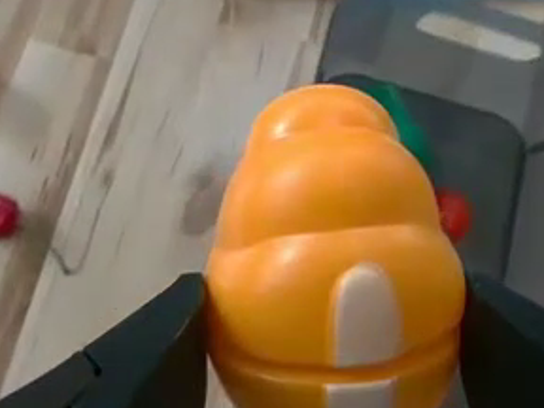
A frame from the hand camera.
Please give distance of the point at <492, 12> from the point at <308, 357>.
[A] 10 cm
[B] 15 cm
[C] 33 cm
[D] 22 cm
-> [D]
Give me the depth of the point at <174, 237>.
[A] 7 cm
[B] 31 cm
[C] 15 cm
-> [B]
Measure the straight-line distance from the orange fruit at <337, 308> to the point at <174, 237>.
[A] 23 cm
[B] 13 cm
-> [A]
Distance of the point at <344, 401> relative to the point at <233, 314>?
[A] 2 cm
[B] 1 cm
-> [A]
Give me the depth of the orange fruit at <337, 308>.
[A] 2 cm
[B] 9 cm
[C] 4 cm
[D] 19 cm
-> [B]
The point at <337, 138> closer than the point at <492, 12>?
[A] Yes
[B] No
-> [A]
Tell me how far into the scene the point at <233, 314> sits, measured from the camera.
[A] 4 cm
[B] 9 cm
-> [B]
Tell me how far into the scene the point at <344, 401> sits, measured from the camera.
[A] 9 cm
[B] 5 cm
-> [A]
